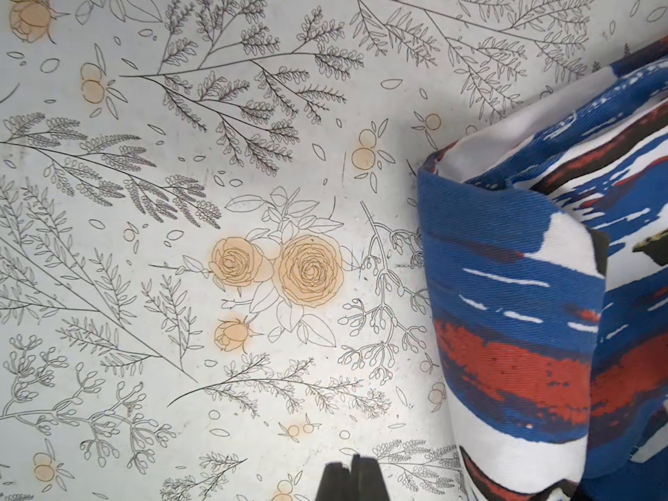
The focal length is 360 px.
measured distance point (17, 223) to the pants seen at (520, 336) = 250 mm
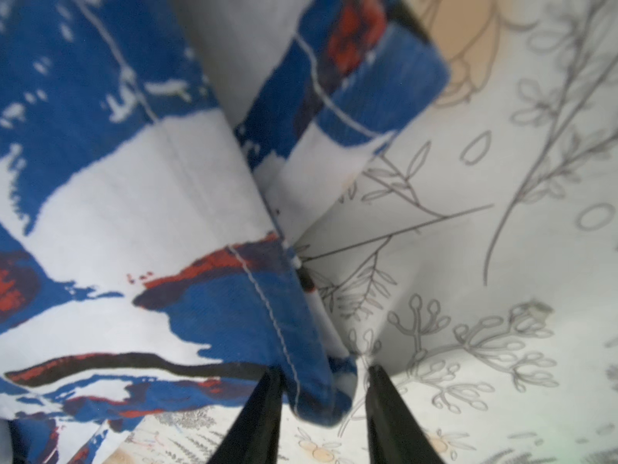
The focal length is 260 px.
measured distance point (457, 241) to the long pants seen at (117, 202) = 86 mm
